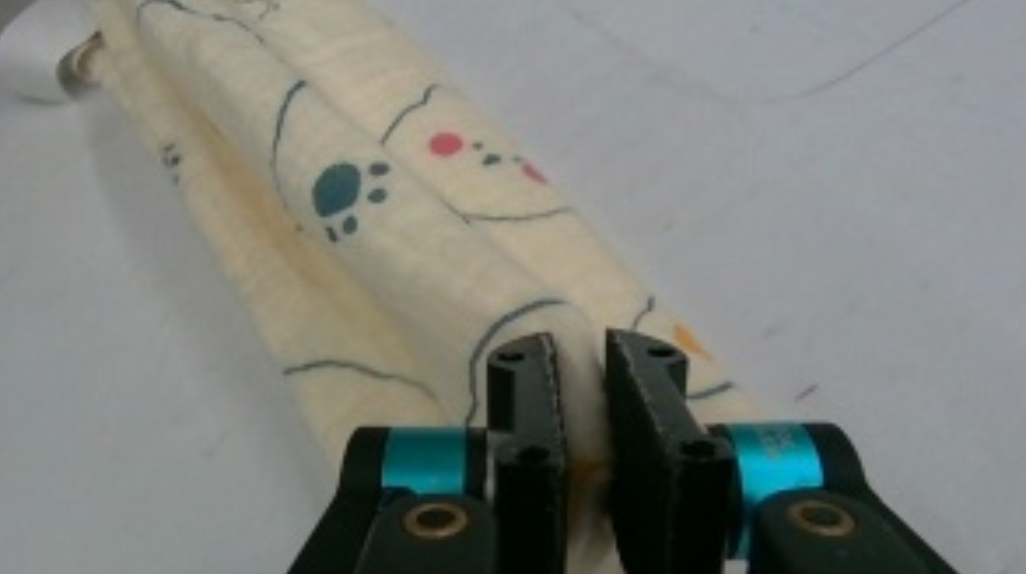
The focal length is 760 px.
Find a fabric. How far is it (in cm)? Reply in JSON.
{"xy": [404, 246], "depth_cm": 13.7}
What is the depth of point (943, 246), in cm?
14.9
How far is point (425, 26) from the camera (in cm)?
22.8
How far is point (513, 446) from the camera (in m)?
0.079
